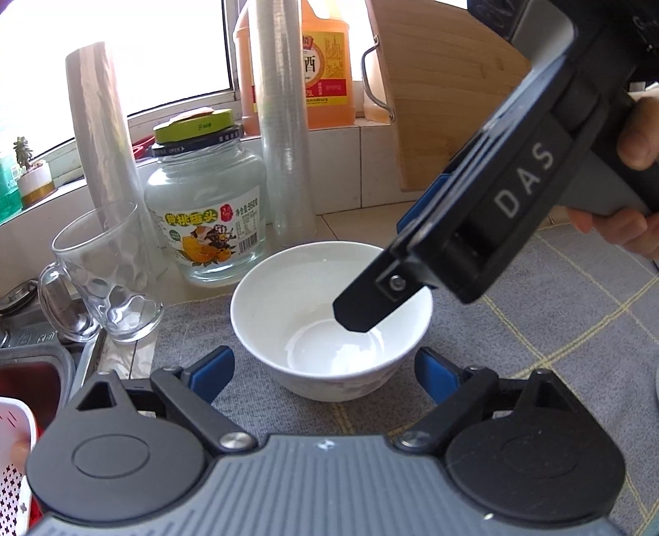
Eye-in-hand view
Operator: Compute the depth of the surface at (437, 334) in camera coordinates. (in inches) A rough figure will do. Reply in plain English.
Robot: It's about 8 inches away.
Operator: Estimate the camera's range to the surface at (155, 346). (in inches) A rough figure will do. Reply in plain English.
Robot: Its depth is about 8 inches.
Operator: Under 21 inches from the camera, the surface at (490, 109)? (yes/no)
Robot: yes
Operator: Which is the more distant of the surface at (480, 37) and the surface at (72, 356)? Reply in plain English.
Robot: The surface at (480, 37) lies farther out.
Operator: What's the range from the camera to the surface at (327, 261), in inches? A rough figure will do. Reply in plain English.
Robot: The surface at (327, 261) sits about 8 inches away.
